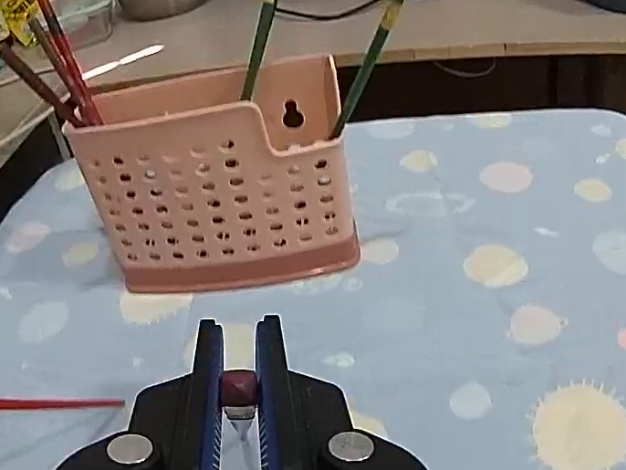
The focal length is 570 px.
<question>For grasp planning: is the width of the pink perforated plastic utensil basket at x=215, y=189 more than 30 centimetres?
A. No
B. Yes</question>
<answer>A.</answer>
<question>To sit in the horizontal centre of the image, should the pink perforated plastic utensil basket at x=215, y=189 move right or left?
A. right
B. left</question>
<answer>A.</answer>
